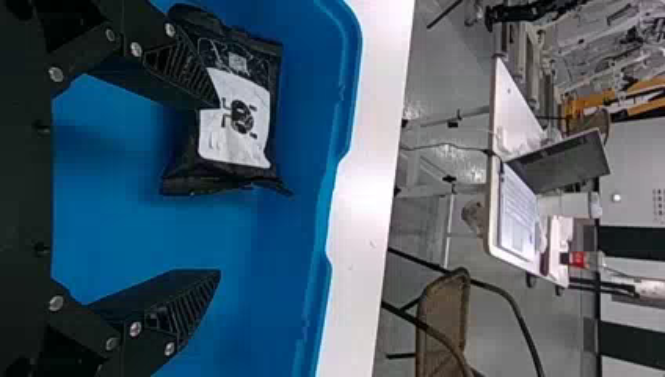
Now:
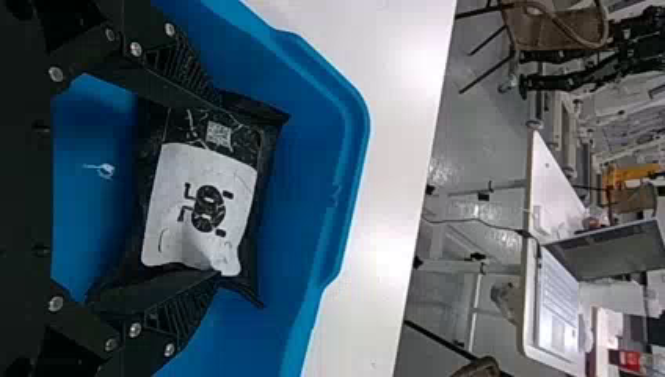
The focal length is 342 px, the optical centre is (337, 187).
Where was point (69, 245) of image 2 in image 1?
[148, 140]
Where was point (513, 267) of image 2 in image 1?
[480, 186]
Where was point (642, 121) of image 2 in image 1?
[599, 49]
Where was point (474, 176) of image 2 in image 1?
[443, 109]
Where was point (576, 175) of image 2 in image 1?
[538, 106]
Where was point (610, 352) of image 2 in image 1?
[561, 255]
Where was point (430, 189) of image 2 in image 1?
[404, 122]
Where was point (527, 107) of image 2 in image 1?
[493, 40]
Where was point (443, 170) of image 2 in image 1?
[414, 107]
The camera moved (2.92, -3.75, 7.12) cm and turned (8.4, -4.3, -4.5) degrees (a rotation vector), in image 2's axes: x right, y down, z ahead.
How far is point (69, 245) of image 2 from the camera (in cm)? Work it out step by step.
Match in image 1: (148, 140)
Lens distortion: small
With the camera's turn undone = (148, 140) rotated by (-8.4, 4.3, 4.5) degrees = (184, 178)
Disparity in x = 184 - 69 = 115 px
Pixels from centre = 184 - 337 = -153 px
Depth = (focal length · move right - pixels from centre · move ahead) / disparity = (342 · 2.92 - (-153) · 7.12) / 115 = (998.64 - (-1089.36)) / 115 = 2088 / 115 = 18.2 cm
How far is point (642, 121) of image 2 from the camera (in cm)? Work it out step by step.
Match in image 1: (599, 49)
Lens distortion: small
With the camera's turn undone = (599, 49) rotated by (-8.4, 4.3, 4.5) degrees = (638, 120)
Disparity in x = 638 - 642 = -4 px, too small to triangulate
Depth by eye ≈ 404.6 cm
